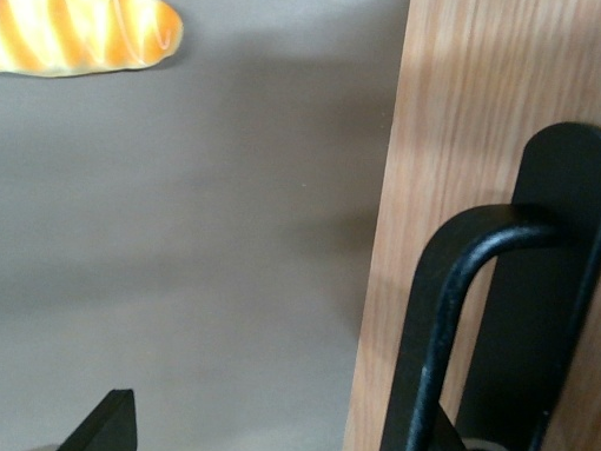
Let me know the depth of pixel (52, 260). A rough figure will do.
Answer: 13 inches
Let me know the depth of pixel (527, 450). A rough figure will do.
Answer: 5 inches
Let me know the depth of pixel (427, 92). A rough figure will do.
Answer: 7 inches
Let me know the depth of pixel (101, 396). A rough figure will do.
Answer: 15 inches
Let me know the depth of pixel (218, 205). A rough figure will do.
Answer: 14 inches
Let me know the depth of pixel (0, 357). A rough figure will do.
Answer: 14 inches
